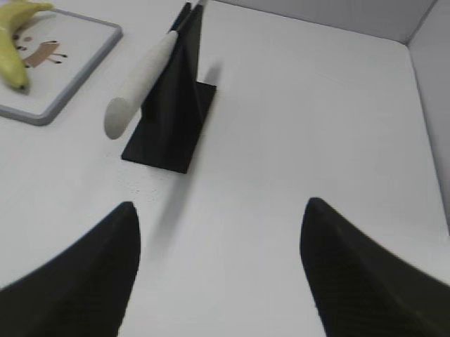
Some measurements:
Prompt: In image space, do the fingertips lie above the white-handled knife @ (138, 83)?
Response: No.

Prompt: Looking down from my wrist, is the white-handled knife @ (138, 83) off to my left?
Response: yes

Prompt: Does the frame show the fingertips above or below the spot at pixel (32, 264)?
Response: In the frame, the fingertips are above the spot at pixel (32, 264).

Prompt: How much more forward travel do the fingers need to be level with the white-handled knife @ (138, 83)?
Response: Still 6.7 in.

